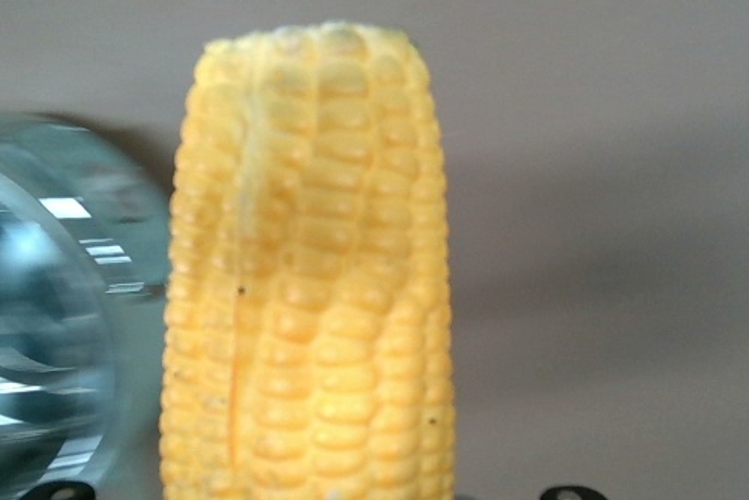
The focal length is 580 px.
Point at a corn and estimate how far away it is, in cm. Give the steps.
Pixel: (309, 413)
Edge pixels: (167, 317), (449, 317)
Span in the image = 449 - 167 = 282 px
Real span ≈ 4.4 cm
Distance = focal length * real span / span in the image = 580 * 4.4 / 282 = 9.0 cm
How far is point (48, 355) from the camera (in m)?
0.310
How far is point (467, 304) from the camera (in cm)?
40.7
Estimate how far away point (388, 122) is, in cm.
8.7
